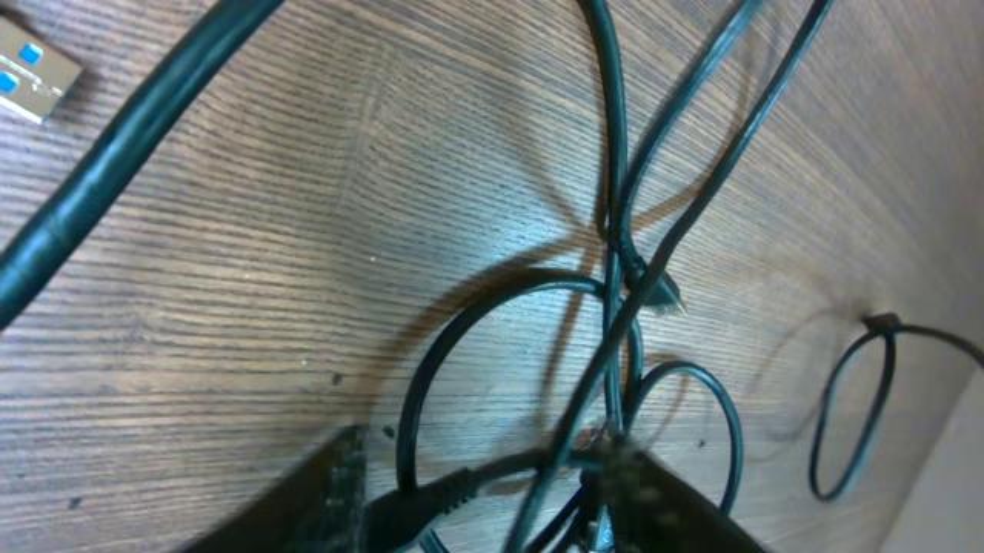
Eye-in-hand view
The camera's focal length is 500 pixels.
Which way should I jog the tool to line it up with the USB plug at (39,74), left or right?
left
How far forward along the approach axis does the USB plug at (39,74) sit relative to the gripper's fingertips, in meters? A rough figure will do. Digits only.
0.02
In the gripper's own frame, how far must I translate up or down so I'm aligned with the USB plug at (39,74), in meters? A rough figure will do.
up by 0.07
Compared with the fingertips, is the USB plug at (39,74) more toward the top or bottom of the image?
top
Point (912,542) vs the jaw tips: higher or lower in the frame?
lower
